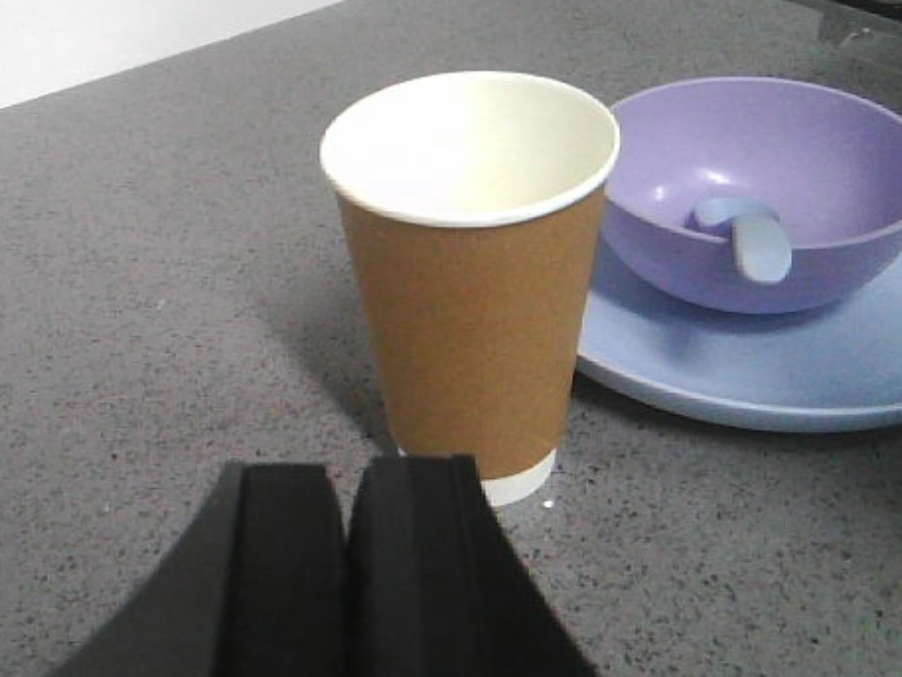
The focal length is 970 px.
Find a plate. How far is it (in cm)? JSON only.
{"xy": [845, 368], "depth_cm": 36.9}
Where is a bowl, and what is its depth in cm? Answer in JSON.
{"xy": [768, 188], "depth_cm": 45.1}
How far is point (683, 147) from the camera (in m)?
0.456
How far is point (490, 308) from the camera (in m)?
0.280
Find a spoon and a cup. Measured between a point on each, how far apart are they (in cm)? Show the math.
Spoon: pixel (749, 233), depth: about 35.6 cm
Cup: pixel (474, 283), depth: about 27.4 cm
Offset in the image plane: about 11.1 cm
Depth offset = 35.6 - 27.4 = 8.2 cm
Total distance = sqrt(offset in the image plane^2 + depth offset^2) = sqrt(11.1^2 + 8.2^2) = 13.8 cm
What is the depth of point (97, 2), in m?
0.656
